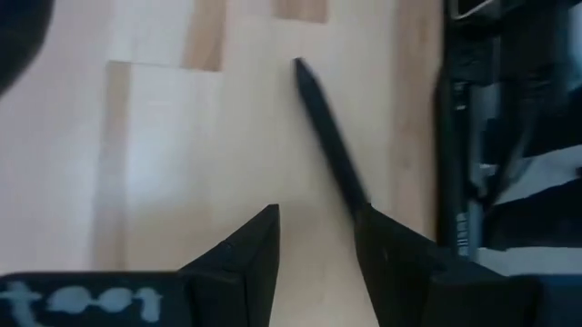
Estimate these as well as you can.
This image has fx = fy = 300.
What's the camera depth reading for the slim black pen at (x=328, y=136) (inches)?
4.7
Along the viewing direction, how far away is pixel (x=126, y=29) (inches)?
4.6
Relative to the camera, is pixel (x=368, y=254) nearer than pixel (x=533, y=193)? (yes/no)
yes
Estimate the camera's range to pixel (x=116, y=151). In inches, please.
4.5
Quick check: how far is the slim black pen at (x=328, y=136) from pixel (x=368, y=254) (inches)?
1.9
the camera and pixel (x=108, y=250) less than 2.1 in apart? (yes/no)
no
